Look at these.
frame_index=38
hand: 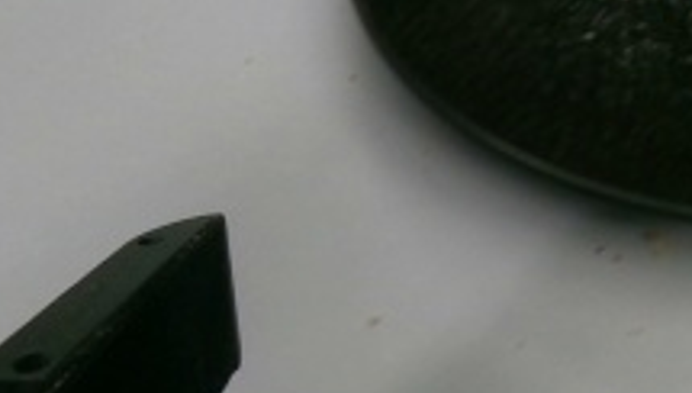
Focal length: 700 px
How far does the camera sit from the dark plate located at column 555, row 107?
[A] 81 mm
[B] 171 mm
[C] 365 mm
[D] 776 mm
B
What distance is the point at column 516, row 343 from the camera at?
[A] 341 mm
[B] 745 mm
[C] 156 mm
C
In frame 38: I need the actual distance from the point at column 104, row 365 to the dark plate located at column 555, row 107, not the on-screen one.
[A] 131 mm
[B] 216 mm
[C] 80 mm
A
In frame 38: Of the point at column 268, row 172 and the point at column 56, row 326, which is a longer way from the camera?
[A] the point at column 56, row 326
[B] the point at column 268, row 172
B
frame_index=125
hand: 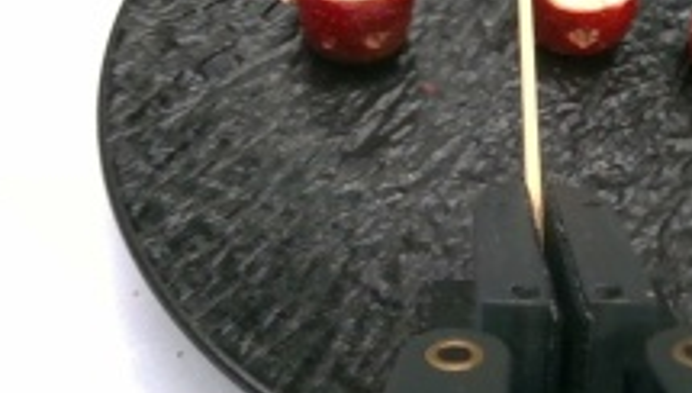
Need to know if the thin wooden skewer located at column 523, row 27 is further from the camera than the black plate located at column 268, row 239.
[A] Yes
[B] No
A
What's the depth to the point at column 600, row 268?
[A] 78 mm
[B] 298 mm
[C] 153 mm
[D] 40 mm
A
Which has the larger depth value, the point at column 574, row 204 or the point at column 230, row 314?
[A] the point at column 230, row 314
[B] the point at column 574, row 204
A
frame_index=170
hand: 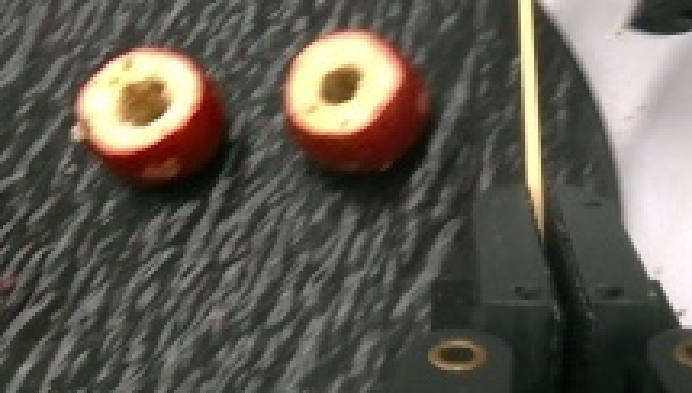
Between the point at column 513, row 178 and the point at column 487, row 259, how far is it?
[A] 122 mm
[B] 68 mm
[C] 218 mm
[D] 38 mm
B
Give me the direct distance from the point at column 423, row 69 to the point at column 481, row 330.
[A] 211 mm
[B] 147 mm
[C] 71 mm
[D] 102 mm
D
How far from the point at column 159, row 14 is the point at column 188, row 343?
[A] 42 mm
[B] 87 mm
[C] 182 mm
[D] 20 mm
B
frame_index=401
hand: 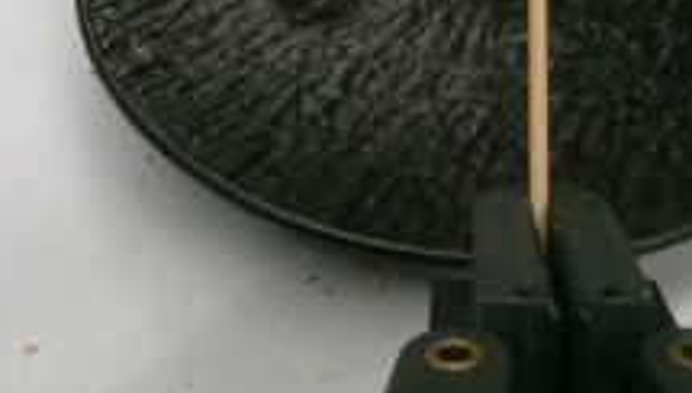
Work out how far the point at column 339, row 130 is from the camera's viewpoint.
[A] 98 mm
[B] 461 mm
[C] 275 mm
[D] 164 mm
D
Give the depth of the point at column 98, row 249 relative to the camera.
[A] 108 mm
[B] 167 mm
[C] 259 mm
B
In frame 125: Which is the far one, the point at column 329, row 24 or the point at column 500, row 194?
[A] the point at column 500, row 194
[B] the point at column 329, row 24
B
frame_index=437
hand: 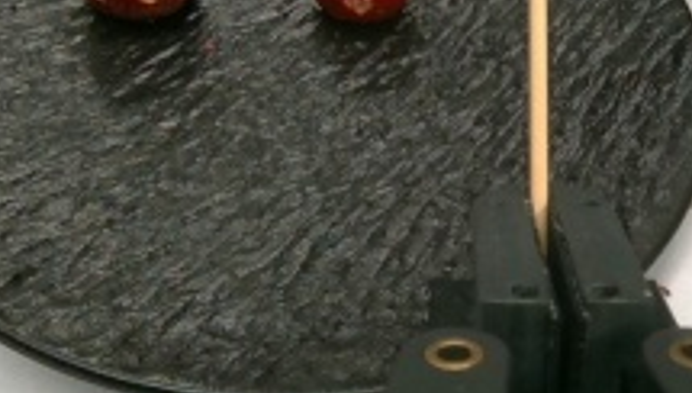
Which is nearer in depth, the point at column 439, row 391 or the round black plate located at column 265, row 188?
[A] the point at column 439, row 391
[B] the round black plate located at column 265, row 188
A
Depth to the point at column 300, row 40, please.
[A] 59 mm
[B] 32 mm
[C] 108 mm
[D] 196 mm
D
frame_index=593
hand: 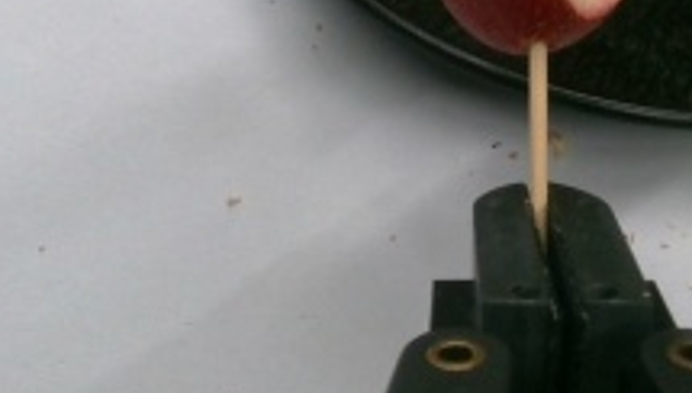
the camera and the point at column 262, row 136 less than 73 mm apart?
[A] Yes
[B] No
B
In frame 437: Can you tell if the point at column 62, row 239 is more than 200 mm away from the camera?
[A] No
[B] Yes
A
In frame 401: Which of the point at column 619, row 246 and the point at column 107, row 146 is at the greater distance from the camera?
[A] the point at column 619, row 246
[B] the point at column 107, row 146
B
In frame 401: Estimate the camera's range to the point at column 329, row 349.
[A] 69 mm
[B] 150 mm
B
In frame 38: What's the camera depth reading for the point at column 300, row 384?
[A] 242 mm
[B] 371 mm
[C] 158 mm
C
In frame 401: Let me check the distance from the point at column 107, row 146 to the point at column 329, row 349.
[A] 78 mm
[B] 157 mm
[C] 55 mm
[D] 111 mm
A
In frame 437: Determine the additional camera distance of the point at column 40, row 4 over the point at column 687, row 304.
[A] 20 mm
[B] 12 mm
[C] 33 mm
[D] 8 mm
C
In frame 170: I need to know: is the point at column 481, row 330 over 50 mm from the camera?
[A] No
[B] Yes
B
